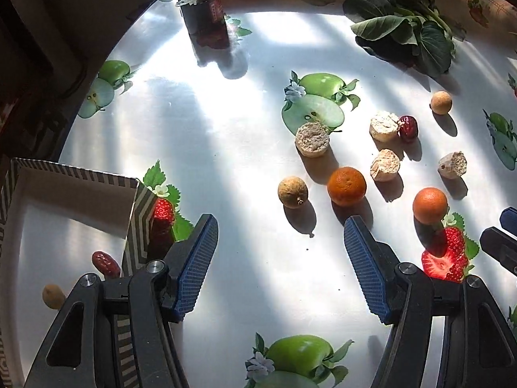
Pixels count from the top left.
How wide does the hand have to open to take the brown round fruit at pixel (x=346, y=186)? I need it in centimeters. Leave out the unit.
3.0

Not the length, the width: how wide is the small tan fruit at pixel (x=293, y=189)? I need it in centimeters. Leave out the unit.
2.2

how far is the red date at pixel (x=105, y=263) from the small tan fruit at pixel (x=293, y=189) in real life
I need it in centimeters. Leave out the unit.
16.2

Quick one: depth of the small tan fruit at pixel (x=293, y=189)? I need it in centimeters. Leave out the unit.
18.0

